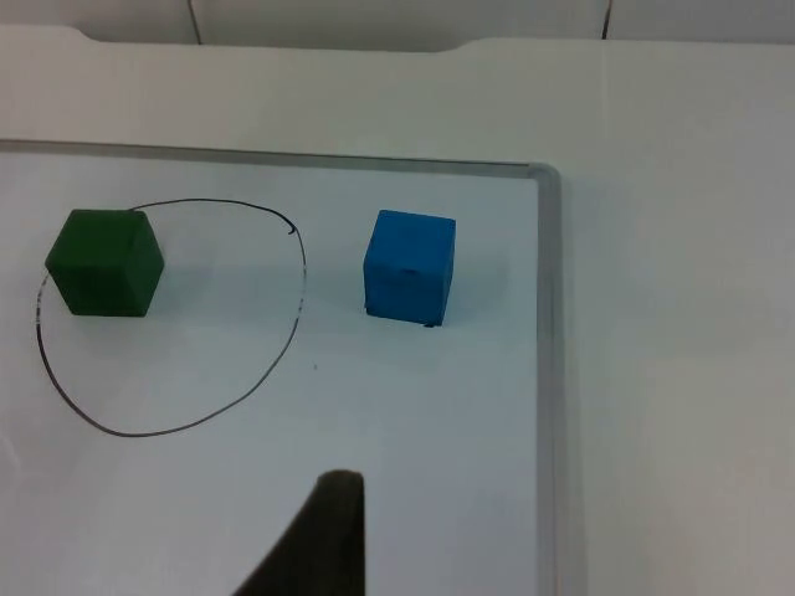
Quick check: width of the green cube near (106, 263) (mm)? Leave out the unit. 76
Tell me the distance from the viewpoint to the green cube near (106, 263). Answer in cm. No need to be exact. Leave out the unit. 45
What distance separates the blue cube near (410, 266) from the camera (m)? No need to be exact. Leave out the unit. 0.45
